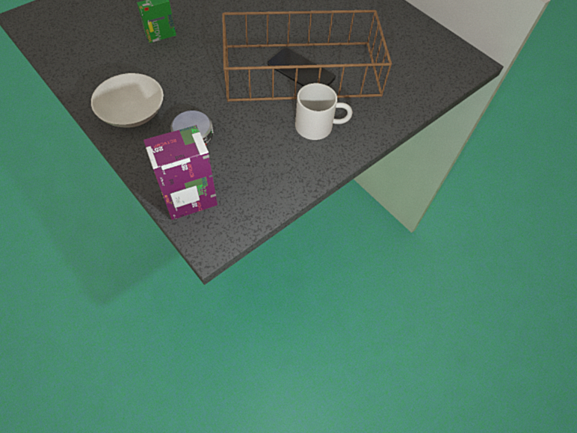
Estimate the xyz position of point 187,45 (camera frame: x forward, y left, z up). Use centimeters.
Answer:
(110.6, 24.8, 42.2)

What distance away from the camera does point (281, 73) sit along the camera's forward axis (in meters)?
1.07

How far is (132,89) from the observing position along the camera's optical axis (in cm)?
100.1

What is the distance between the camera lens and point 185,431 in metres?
1.44

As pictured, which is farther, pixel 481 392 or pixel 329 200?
pixel 329 200

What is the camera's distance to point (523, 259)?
1.80 metres

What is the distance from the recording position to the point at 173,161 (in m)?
0.72

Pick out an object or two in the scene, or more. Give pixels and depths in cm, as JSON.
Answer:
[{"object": "box", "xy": [157, 19], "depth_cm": 106.3}, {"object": "bowl", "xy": [127, 99], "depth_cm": 100.0}, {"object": "mug", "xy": [318, 120], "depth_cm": 91.8}]

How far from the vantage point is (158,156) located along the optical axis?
724 millimetres

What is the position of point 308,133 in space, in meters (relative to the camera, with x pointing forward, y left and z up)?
(0.955, -0.042, 0.177)

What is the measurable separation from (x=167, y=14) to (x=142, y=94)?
0.22 meters

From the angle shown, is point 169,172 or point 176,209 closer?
point 169,172

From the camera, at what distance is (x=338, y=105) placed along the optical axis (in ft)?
3.04

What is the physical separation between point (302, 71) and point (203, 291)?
0.94 meters

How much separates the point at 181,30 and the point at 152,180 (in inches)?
18.23

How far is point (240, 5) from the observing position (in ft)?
3.92

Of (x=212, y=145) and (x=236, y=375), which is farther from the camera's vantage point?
(x=236, y=375)

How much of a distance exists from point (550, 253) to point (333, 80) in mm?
1312
